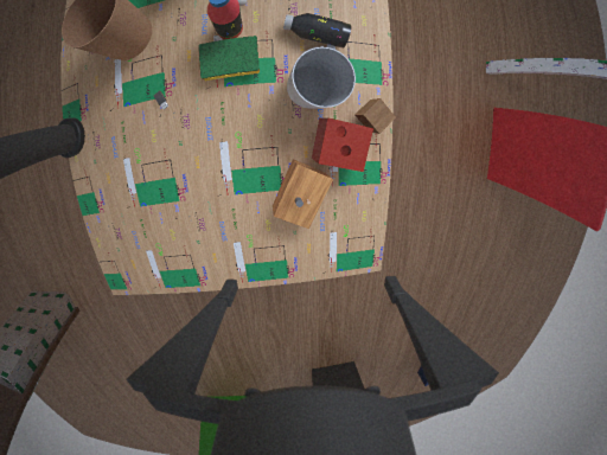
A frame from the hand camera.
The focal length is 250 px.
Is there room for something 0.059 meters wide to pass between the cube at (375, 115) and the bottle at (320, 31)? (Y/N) Y
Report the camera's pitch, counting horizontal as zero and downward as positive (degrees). 64 deg
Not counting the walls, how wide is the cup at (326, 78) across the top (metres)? 0.092 meters
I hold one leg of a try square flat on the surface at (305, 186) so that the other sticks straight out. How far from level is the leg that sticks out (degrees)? 90 deg
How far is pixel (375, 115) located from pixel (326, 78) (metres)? 0.118 meters
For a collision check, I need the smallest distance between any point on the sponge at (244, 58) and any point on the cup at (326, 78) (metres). 0.055 meters
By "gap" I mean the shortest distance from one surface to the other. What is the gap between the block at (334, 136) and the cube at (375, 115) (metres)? 0.008 meters
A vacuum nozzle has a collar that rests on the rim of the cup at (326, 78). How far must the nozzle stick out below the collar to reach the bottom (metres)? 0.123 meters
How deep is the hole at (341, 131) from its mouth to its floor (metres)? 0.008 meters
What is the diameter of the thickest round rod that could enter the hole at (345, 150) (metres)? 0.020 meters
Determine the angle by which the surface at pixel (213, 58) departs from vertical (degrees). 90 deg
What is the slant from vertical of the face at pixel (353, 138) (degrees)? 90 deg
